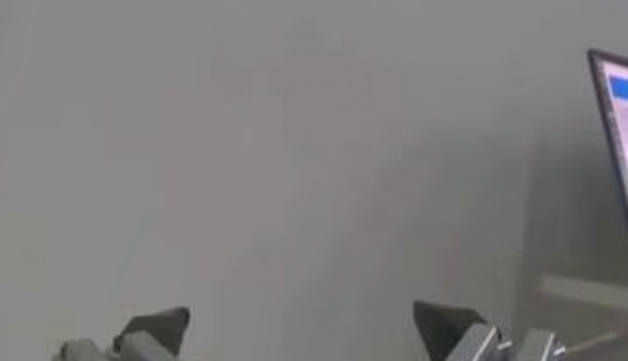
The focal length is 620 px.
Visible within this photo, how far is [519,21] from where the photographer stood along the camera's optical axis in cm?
72.7

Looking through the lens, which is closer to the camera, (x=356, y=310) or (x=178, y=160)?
(x=178, y=160)

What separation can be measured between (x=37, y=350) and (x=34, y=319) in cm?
2.8

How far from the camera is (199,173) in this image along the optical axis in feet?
1.926

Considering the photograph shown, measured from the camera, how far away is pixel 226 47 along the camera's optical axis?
600 millimetres

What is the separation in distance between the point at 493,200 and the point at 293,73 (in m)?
0.273

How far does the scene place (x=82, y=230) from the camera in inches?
21.58

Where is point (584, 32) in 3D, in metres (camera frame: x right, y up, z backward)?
(0.330, 0.181, -0.763)

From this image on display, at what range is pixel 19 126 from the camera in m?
0.529

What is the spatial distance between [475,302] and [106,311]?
0.394 meters

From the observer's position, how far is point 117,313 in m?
0.558

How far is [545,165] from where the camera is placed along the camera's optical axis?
73.3 centimetres

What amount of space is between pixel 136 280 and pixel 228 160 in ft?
0.471

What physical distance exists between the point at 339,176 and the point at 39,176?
29.0 centimetres

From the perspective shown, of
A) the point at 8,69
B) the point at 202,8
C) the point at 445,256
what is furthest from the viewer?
the point at 445,256

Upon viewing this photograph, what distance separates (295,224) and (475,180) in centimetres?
21.8

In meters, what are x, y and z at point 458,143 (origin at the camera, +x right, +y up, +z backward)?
(0.160, 0.041, -0.693)

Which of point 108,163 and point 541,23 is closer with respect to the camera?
point 108,163

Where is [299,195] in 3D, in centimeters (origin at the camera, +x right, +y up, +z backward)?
(-1.6, -1.5, -62.4)

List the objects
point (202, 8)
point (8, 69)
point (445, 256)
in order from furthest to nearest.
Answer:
point (445, 256), point (202, 8), point (8, 69)

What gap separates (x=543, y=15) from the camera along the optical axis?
74.1 cm

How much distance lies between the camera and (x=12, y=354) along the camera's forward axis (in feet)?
1.722
